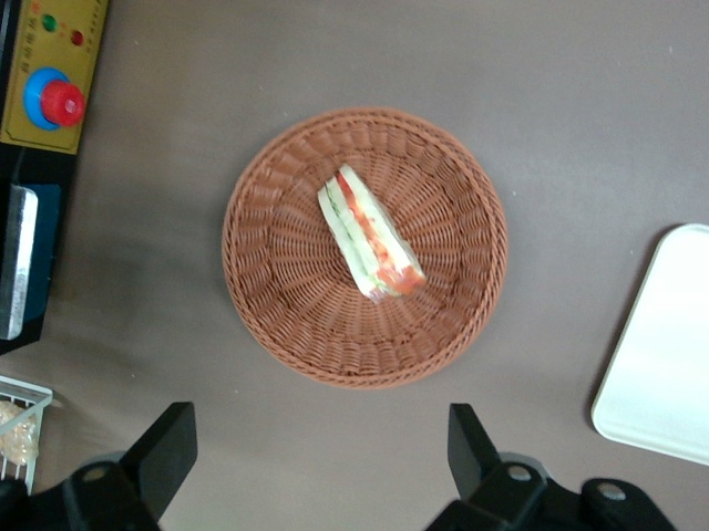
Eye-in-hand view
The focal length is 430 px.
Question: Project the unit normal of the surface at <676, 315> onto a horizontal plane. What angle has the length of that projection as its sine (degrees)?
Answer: roughly 0 deg

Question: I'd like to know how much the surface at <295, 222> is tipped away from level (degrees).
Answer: roughly 3 deg

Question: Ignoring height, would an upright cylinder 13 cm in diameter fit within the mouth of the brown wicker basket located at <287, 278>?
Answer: yes

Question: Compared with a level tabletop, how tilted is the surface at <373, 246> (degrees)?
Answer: roughly 41 deg

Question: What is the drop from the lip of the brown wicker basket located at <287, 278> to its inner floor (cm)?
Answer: roughly 4 cm

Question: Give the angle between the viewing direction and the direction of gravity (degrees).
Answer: roughly 11 deg

